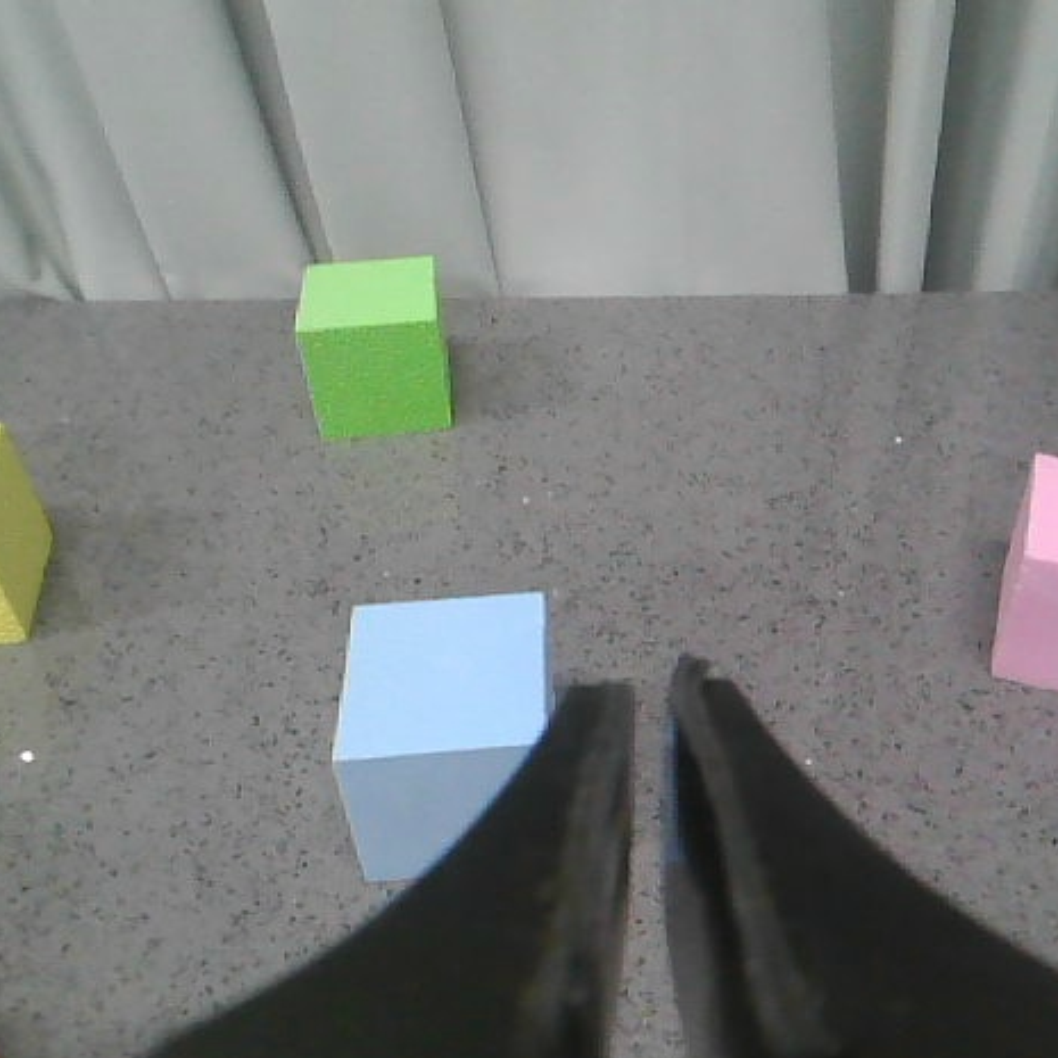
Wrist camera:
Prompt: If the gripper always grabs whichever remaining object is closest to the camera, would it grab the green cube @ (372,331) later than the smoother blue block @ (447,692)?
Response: yes

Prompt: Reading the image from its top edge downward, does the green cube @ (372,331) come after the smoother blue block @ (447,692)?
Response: no

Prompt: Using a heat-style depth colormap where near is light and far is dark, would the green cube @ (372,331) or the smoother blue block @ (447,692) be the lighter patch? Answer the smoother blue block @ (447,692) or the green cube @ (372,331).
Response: the smoother blue block

